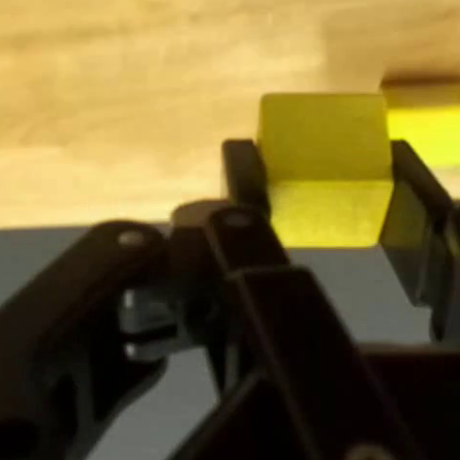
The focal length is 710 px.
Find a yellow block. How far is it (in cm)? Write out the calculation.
Pixel: (323, 142)
Edge pixels: (325, 94), (325, 246)
Apparent size = 246 - 94 = 152 px
True size ~ 3.6 cm
Depth = focal length * true size / apparent size = 710 * 3.6 / 152 = 16.8 cm
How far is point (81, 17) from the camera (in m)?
0.313
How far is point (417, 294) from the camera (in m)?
0.143
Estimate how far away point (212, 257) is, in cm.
11.6
